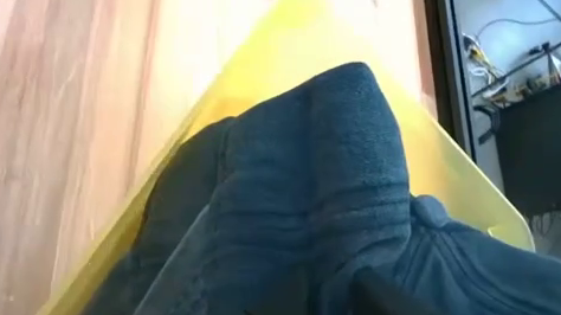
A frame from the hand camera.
Measured from the fingertips in the gripper frame, the blue hat @ (321, 199) lies 4 mm left, 22 mm up and 5 mm forward.
